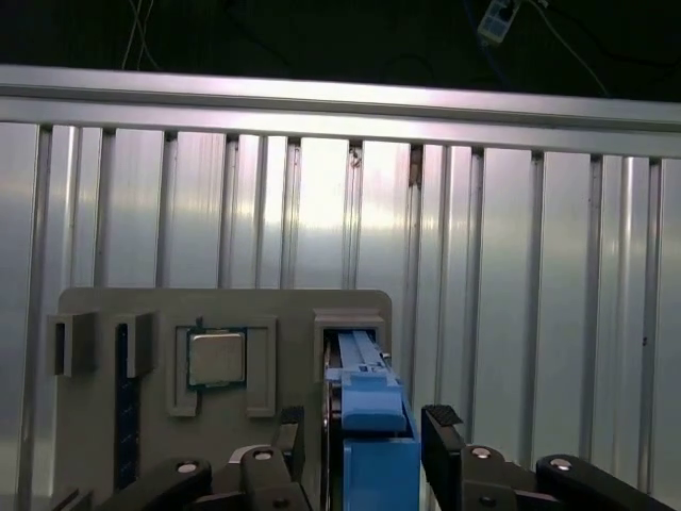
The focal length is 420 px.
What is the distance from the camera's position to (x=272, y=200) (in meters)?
0.273

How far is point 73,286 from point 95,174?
0.074m

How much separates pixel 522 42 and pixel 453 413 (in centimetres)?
125.3

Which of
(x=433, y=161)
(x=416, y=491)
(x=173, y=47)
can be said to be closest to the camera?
(x=416, y=491)

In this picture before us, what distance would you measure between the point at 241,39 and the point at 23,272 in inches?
39.85

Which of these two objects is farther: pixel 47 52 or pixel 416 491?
pixel 47 52

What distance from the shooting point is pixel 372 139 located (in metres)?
0.278

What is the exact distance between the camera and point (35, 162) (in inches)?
10.62

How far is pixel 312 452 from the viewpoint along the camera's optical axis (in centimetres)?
25.8

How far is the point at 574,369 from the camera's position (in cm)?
27.5

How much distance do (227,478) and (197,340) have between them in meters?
0.153

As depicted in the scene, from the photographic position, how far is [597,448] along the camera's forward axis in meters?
0.274

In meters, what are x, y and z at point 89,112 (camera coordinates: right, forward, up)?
(-0.161, 0.271, 0.096)

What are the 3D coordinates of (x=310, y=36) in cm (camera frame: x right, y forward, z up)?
(-7.2, 109.7, 58.4)

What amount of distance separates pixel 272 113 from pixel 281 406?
186 millimetres

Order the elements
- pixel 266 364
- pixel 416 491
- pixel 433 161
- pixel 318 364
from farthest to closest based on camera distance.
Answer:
pixel 433 161 → pixel 266 364 → pixel 318 364 → pixel 416 491

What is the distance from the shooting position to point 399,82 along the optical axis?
1.103 m

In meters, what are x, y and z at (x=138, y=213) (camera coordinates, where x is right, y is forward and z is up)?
(-0.128, 0.271, 0.030)

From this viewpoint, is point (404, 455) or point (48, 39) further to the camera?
point (48, 39)

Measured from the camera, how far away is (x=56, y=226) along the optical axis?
0.270 meters

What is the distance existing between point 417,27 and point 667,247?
40.32 inches

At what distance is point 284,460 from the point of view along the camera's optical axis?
10.7cm

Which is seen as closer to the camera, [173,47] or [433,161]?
[433,161]
